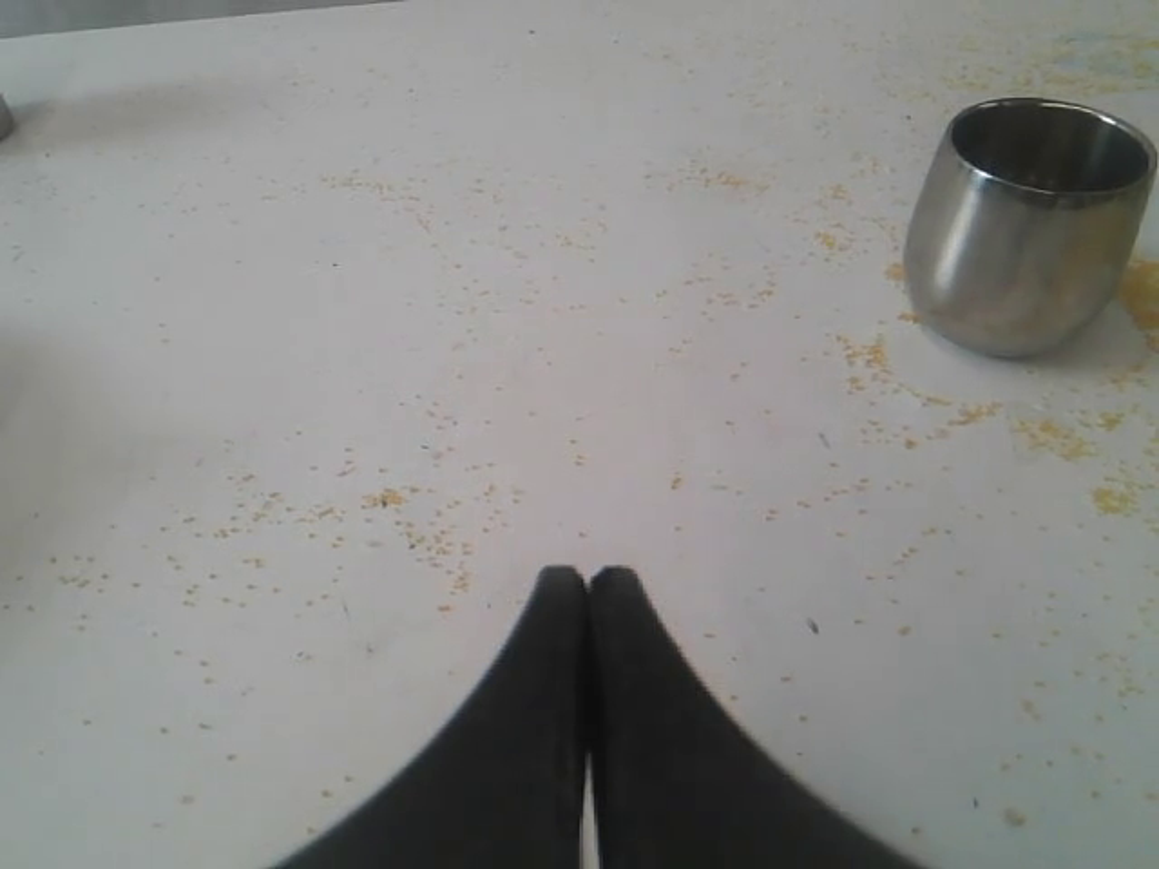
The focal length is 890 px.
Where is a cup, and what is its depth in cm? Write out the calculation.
Pixel: (1033, 203)
Endpoints: (982, 351), (1065, 104)
Span in pixels = sqrt((1065 - 982)^2 + (351 - 104)^2) = 261 px
Physical span: about 9.2 cm
Depth = focal length * physical span / span in pixels = 890 * 9.2 / 261 = 31.4 cm
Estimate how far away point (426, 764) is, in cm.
7.3
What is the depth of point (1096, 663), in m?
0.25
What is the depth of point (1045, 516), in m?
0.29
